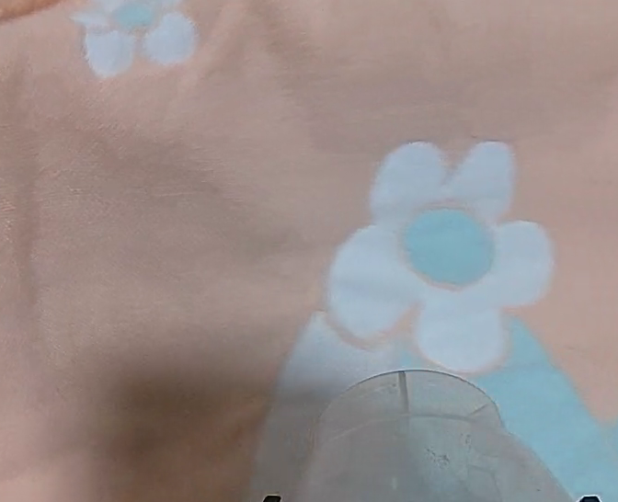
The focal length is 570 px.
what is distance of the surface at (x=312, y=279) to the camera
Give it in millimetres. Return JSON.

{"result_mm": 200}

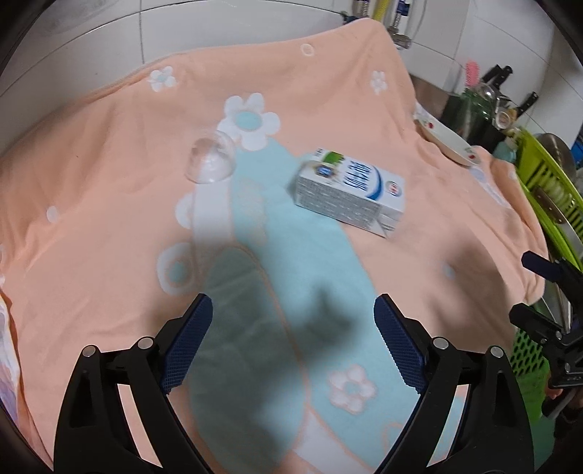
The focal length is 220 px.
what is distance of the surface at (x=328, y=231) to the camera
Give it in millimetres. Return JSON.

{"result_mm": 223}

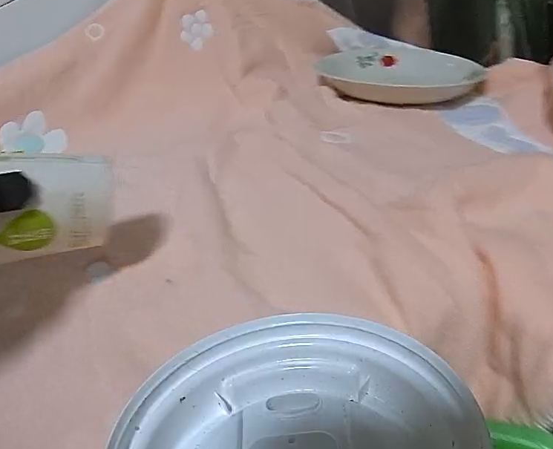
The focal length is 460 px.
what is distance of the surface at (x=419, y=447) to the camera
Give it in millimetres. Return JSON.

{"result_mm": 89}

